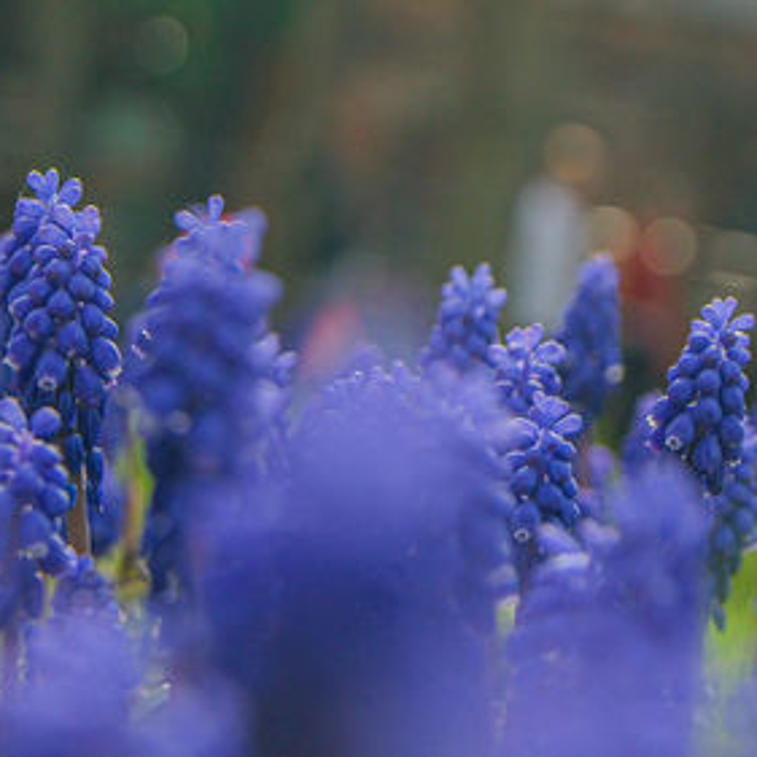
Query: I'm curious how wide the cluster of purple buds located at (60,319) is.
Result: 1.5 cm.
Query: which one closer to camera, the cluster of purple buds located at (60,319) or the grape hyacinth flower located at (198,394)?
1: the grape hyacinth flower
2: the cluster of purple buds
Result: 1: the grape hyacinth flower
Query: How long is it, the cluster of purple buds located at (60,319)?
1: 5.1 cm
2: 1.9 cm
3: 3.1 cm
4: 8.3 cm
Result: 1: 5.1 cm
Query: How far from the grape hyacinth flower located at (198,394) is the cluster of purple buds located at (60,319)?
1: 14.3 cm
2: 5.3 cm
3: 8.7 cm
Result: 2: 5.3 cm
